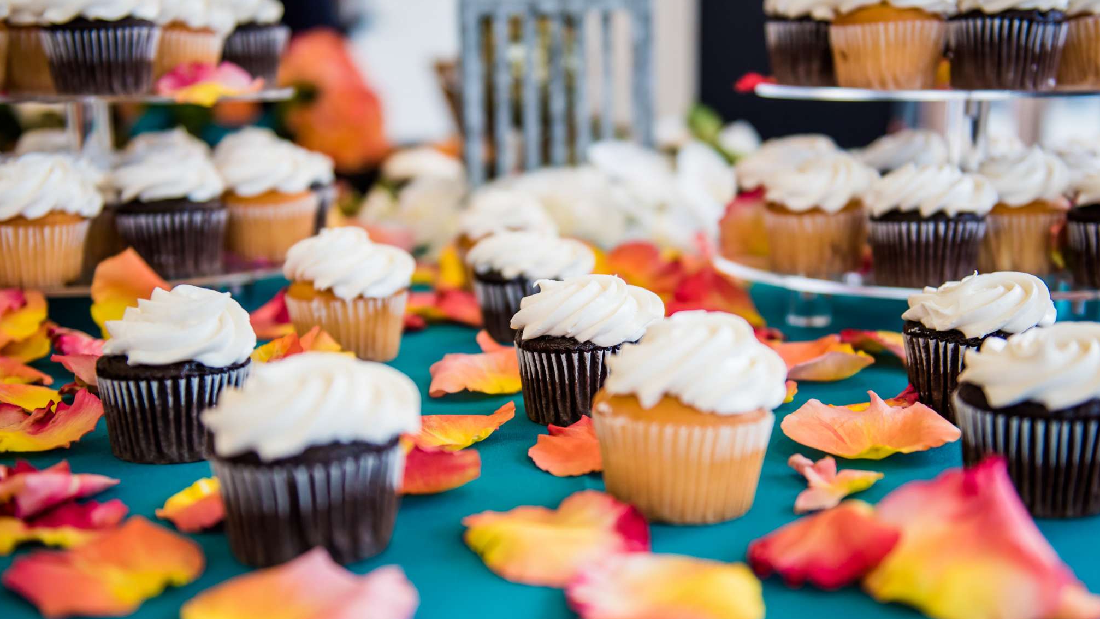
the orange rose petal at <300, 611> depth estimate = 19.4 inches.
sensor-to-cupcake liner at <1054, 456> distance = 22.3 inches.
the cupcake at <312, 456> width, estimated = 2.6 inches.
